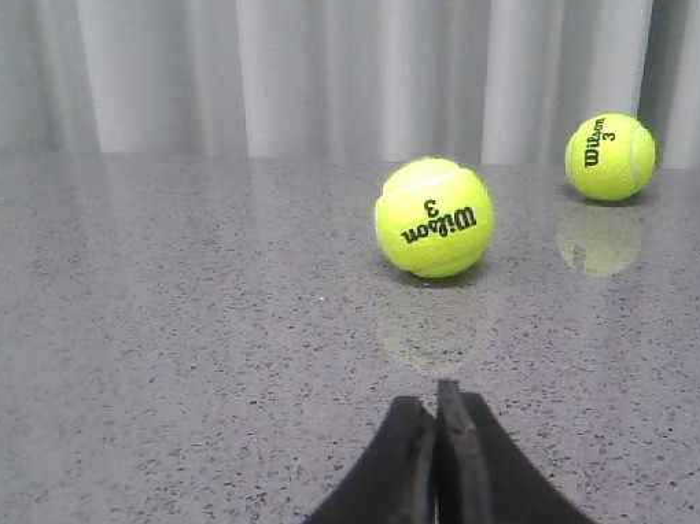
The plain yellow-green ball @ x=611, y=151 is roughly 7 cm across.
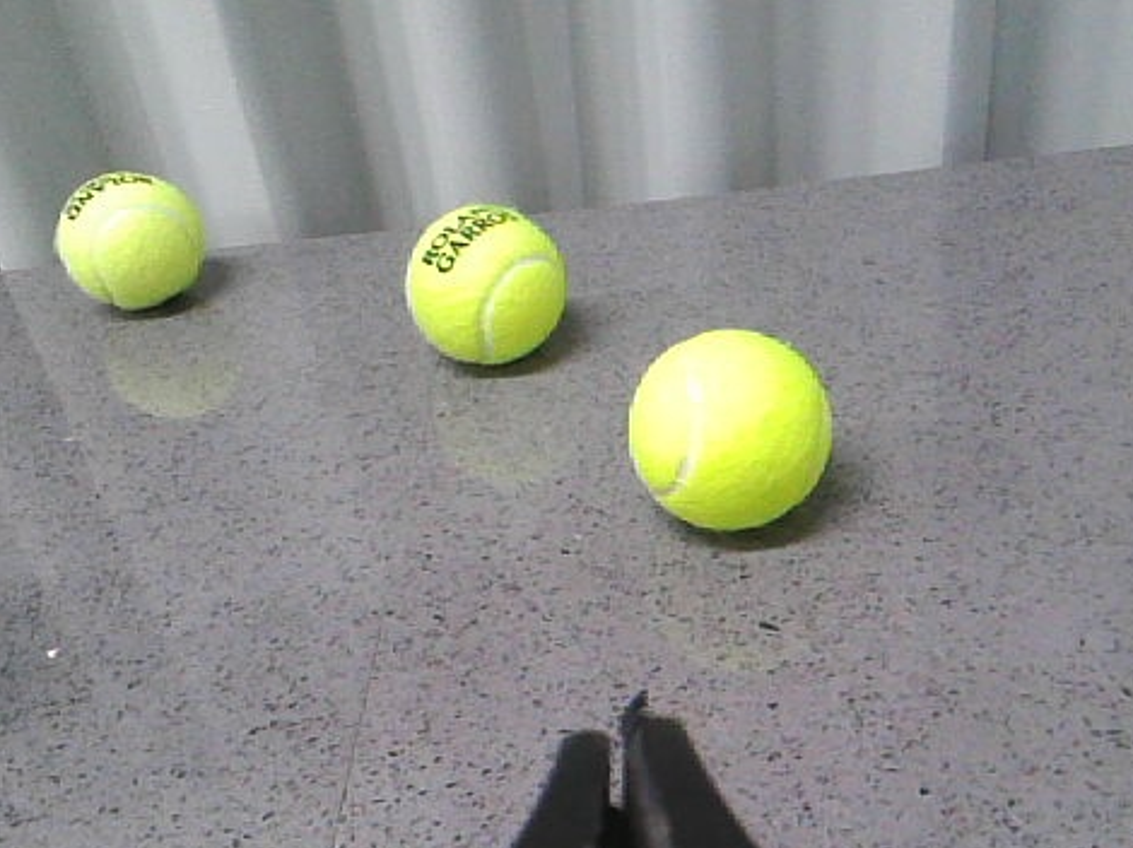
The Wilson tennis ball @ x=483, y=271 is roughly 7 cm across.
